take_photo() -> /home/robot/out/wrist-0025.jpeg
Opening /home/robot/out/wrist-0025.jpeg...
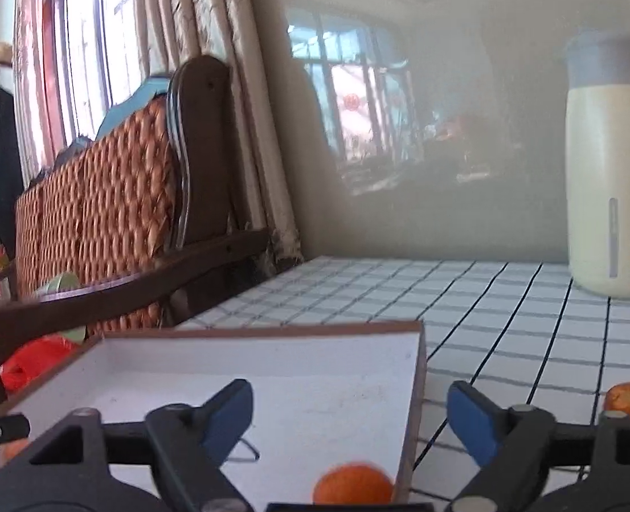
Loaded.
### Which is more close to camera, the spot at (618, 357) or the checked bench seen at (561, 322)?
spot at (618, 357)

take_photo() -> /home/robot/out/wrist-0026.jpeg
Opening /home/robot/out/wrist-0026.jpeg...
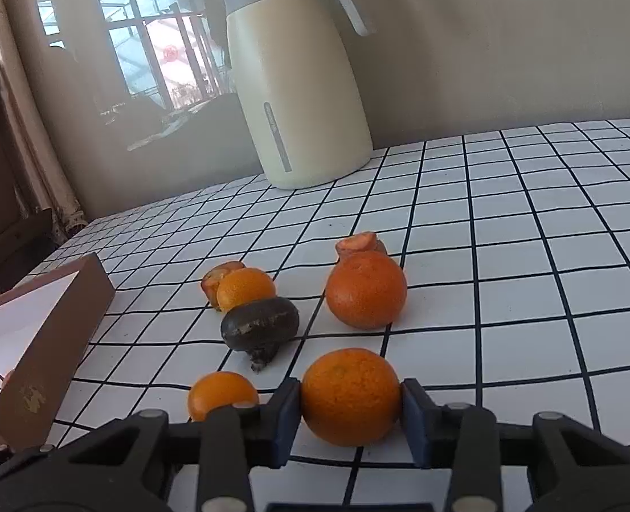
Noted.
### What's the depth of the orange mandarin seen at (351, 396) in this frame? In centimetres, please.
11.9

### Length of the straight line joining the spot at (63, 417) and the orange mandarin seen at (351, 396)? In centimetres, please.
22.2

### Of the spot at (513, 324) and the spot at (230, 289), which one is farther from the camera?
spot at (230, 289)

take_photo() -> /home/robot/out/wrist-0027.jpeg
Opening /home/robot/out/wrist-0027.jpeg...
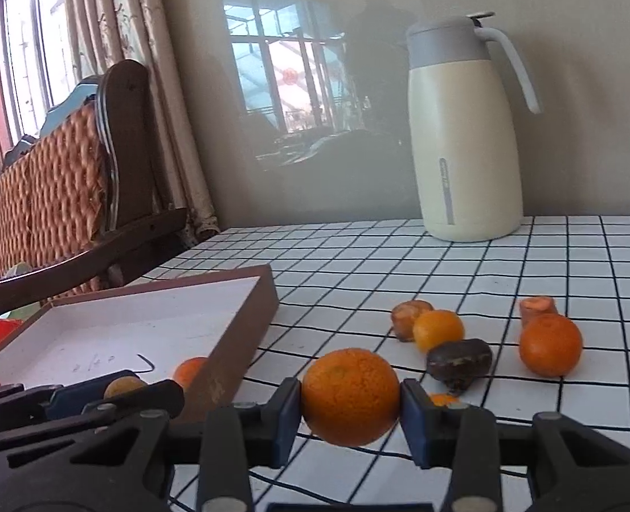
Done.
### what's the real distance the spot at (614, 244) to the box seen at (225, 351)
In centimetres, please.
41.2

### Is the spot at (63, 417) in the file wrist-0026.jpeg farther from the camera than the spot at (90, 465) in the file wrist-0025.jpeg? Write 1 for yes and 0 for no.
1

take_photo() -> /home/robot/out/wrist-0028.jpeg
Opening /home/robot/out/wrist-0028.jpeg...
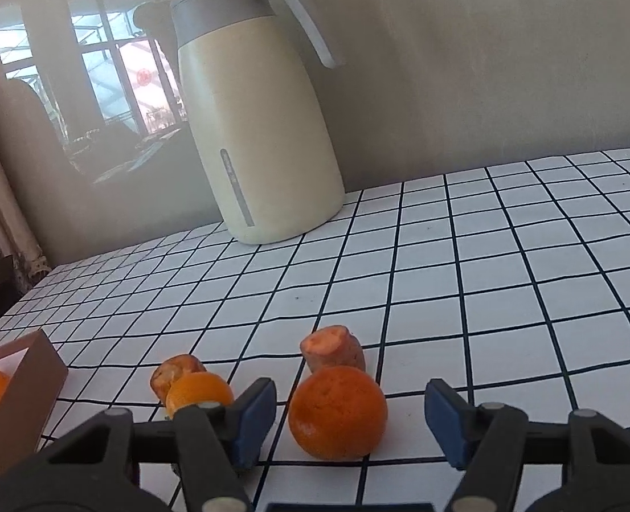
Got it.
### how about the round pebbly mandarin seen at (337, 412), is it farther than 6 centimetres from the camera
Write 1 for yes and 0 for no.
1

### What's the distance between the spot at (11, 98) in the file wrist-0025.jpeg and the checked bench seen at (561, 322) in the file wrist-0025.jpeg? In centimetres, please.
251.1

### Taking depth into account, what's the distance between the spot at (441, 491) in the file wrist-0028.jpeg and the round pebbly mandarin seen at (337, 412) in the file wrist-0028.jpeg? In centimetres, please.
5.3

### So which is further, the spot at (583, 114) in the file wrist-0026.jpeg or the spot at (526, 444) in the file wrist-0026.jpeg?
spot at (583, 114) in the file wrist-0026.jpeg

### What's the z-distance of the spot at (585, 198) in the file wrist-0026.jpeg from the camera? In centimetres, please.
27.0

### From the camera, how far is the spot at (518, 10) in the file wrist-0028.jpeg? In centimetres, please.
36.8

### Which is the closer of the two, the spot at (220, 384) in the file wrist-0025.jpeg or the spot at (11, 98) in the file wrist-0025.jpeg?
spot at (220, 384) in the file wrist-0025.jpeg

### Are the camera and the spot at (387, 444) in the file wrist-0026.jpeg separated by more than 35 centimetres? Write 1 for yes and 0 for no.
0

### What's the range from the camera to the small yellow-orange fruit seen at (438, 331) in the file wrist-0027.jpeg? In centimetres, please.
27.8

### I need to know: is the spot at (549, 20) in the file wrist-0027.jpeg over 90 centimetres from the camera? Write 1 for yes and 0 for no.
0

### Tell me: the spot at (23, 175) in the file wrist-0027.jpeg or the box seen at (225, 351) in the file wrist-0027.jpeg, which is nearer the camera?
box seen at (225, 351) in the file wrist-0027.jpeg

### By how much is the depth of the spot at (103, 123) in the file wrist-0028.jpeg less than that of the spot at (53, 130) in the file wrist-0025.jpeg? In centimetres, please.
112.9

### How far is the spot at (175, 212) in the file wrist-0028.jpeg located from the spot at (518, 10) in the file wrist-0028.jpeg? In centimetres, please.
51.8

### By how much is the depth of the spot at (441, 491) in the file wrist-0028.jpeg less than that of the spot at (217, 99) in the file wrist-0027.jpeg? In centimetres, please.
64.7

